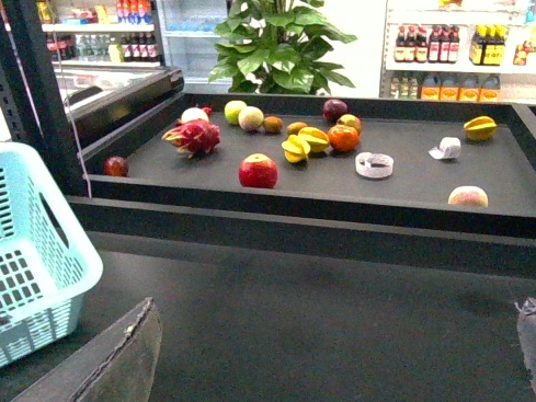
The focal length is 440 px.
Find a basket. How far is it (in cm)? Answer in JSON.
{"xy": [22, 261], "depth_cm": 75.2}
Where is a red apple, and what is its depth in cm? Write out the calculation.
Pixel: (258, 168)
Opposite edges: (239, 170), (276, 170)
Size in pixels = 276 - 239 = 37 px
True size: about 9.0 cm
Distance = focal length * true size / size in pixels = 440 * 9.0 / 37 = 107.0 cm
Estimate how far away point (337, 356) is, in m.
0.634
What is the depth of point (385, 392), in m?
0.582
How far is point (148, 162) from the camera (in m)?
1.260
